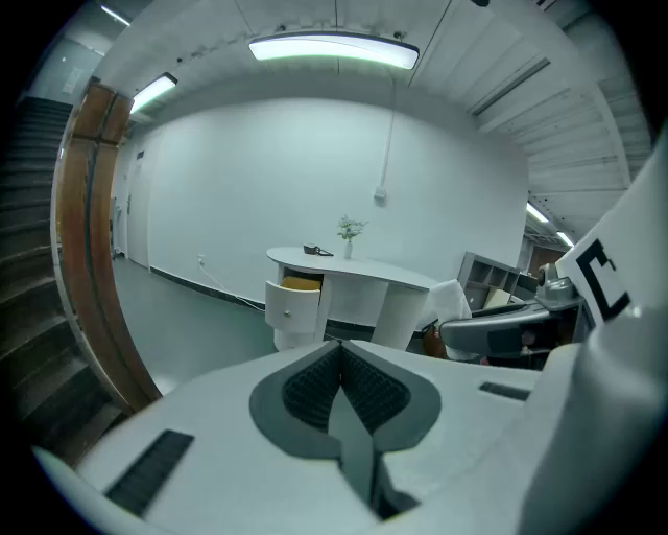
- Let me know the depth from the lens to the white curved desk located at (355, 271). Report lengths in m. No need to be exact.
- Around 0.9 metres.
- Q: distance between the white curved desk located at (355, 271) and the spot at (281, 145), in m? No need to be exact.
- Around 1.3 metres.
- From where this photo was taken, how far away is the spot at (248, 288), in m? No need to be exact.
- Around 1.5 metres.
